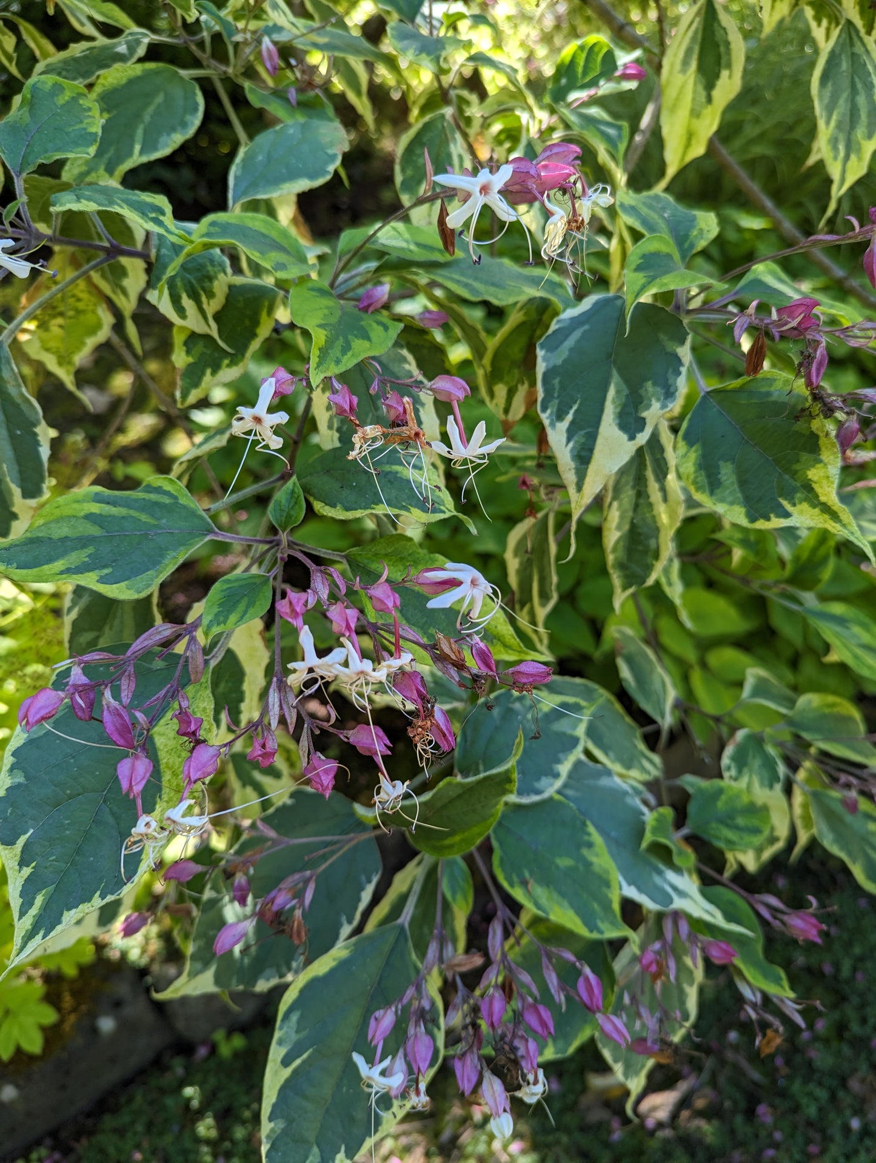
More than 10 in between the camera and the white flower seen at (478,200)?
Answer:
Yes.
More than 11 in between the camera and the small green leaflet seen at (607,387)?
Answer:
Yes.
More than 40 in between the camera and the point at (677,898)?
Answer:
No.
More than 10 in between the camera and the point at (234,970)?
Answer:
Yes.
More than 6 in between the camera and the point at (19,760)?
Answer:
Yes.
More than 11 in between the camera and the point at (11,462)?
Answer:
Yes.
